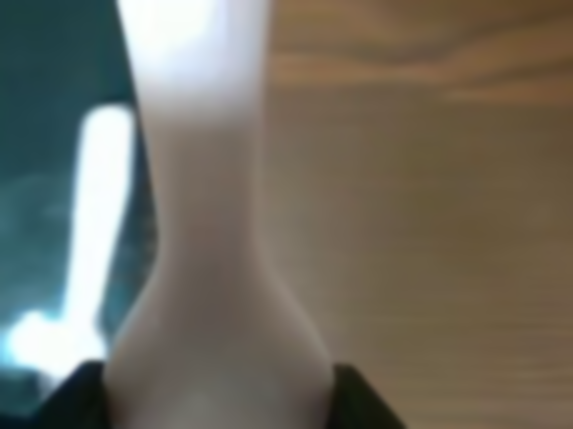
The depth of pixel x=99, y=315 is 29.4cm.
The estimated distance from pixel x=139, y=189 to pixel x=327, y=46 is 11.2cm.
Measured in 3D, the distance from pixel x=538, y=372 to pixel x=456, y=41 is 17.0cm.
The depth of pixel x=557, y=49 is 29.4cm.
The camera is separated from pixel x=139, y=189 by 28.4cm.
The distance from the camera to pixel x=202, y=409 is 8.2cm.
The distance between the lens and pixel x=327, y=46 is 28.6cm.
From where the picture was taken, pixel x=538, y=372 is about 32.4cm away.
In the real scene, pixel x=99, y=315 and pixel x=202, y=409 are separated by 22.8cm, point to point.
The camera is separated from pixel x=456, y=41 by 29.0cm.
